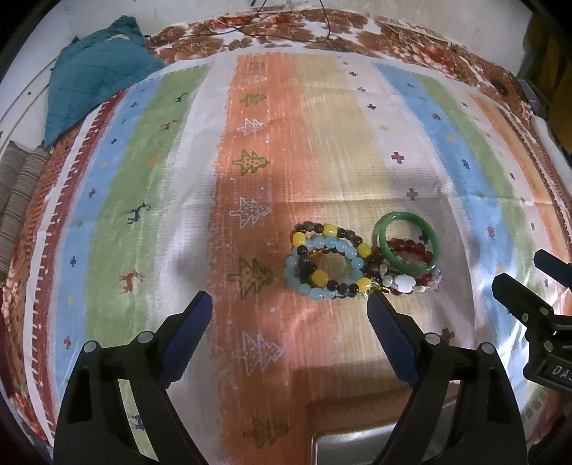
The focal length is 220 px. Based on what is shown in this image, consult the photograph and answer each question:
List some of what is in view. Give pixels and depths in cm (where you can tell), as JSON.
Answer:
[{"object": "metal tin", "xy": [357, 444]}, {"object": "white charm", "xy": [404, 282], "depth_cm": 17.9}, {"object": "striped blanket", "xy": [321, 142], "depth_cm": 25.9}, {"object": "green bangle", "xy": [408, 246]}]

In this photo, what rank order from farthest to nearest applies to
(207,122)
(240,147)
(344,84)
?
(344,84) → (207,122) → (240,147)

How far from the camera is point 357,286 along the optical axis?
0.174m

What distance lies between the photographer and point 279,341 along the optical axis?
0.171 meters

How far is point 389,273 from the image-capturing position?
19.0 cm

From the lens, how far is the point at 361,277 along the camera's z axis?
190mm

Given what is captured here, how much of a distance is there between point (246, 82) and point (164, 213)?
26.9 cm

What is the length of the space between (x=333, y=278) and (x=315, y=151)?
153 millimetres

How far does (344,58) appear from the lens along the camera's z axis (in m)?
0.371

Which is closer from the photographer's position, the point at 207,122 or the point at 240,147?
the point at 240,147

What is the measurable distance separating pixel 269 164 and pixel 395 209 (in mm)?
153

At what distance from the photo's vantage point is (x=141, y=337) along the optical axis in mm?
68

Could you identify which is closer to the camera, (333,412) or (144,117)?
(333,412)

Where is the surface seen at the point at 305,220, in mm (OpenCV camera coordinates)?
(16, -15, 218)

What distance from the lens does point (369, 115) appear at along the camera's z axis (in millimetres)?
285

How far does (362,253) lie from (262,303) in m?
0.102

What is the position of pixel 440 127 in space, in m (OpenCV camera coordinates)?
(0.271, -0.194, 0.290)

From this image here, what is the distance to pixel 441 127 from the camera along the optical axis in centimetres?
29.1
